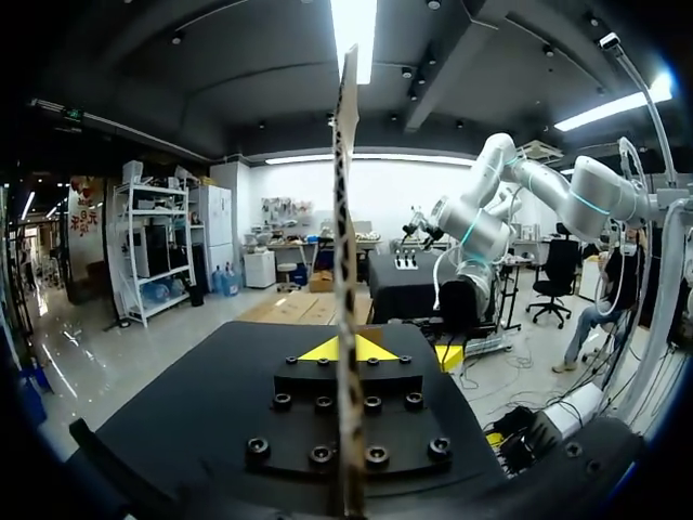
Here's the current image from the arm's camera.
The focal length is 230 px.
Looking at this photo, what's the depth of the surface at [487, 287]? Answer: Somewhere near 0.41 metres.
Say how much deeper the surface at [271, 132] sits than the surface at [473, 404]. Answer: Roughly 3.20 metres.
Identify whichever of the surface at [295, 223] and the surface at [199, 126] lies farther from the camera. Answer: The surface at [295, 223], by depth.
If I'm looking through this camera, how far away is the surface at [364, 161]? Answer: 4.80 metres or so.
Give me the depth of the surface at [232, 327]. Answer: Roughly 0.68 metres from the viewpoint.
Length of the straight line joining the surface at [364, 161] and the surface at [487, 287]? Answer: ~4.88 metres
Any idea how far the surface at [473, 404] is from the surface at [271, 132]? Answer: Estimated: 5.40 metres.
